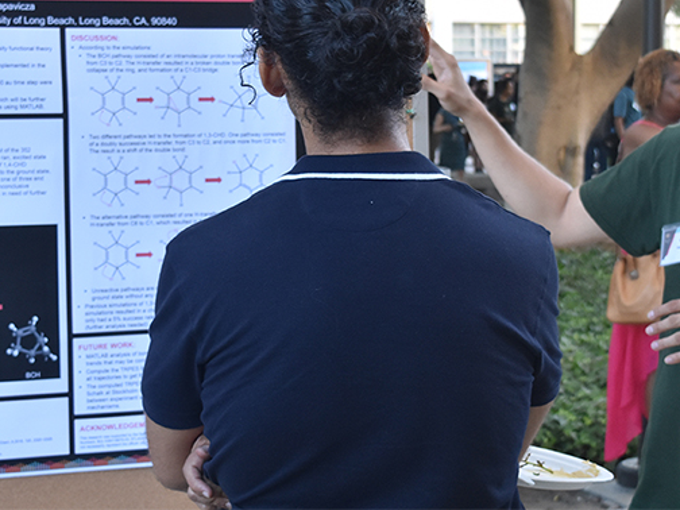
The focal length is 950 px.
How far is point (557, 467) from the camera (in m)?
3.246
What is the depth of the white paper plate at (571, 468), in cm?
323.0
